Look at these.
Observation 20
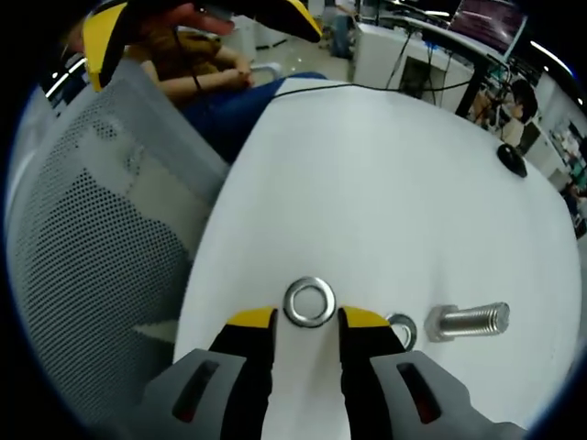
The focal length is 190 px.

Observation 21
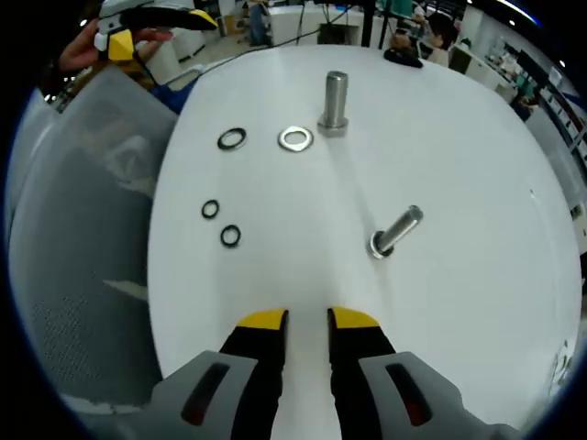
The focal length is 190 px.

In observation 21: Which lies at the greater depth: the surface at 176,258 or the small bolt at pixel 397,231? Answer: The surface at 176,258.
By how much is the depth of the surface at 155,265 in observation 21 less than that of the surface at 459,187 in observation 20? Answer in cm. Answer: 3.0 cm.
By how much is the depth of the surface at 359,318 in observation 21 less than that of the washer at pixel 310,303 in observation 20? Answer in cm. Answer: 3.8 cm.
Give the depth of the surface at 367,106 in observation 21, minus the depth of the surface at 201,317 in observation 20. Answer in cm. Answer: 8.5 cm.
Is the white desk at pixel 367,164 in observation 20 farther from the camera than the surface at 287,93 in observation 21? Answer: No.
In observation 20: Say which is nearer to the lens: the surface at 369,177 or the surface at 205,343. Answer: The surface at 205,343.
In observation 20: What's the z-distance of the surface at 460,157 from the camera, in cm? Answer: 19.2 cm.
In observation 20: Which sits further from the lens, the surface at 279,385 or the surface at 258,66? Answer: The surface at 258,66.
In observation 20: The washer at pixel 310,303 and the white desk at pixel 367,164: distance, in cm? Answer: 14.0 cm.
